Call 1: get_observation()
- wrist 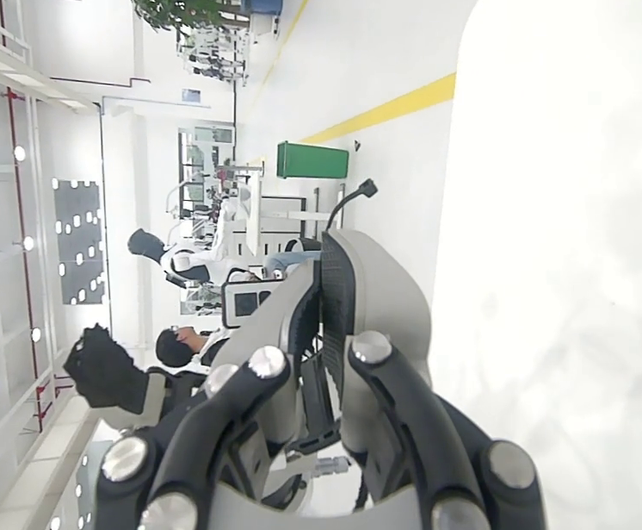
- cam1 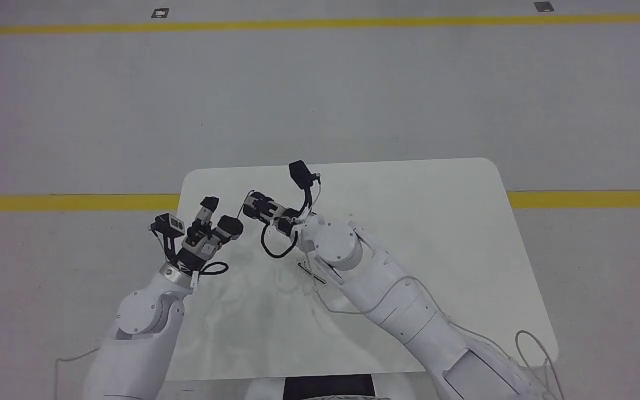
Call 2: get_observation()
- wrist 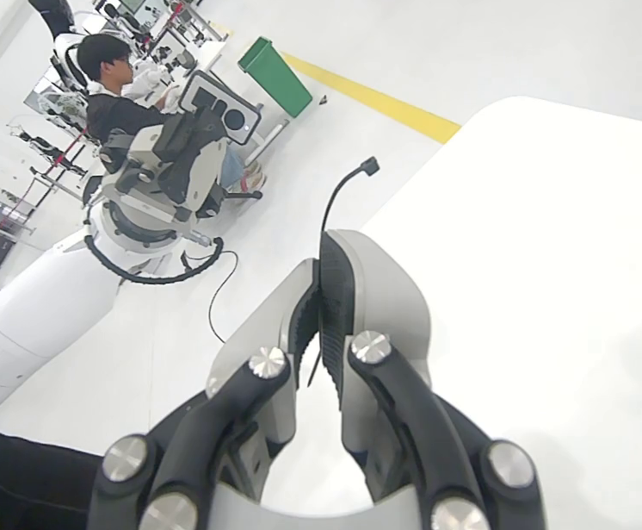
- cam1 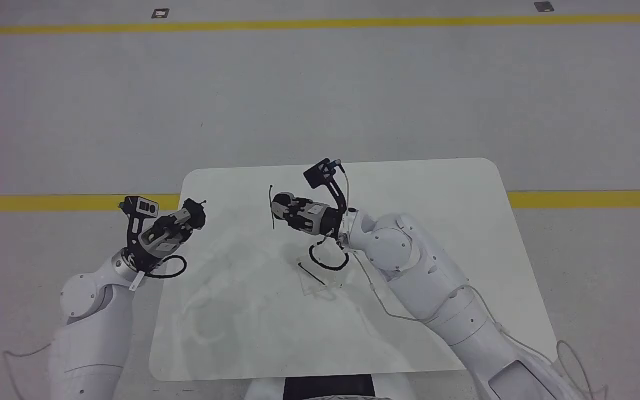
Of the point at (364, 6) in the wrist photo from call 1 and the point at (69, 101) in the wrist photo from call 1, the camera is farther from the point at (69, 101) in the wrist photo from call 1.
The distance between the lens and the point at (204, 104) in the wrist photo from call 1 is 6.82 meters.
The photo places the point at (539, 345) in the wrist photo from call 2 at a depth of 0.32 meters.
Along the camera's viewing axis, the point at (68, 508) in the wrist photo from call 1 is 6.09 meters out.
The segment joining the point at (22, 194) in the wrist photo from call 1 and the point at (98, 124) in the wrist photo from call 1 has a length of 1.68 meters.
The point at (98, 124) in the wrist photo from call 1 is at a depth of 6.59 meters.
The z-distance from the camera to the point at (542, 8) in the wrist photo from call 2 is 1.55 meters.
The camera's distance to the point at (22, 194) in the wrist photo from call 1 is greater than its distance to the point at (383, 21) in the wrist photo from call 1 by 4.05 meters.
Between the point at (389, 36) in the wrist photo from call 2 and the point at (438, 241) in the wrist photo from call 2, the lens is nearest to the point at (438, 241) in the wrist photo from call 2.
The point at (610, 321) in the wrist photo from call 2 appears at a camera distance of 0.30 meters.
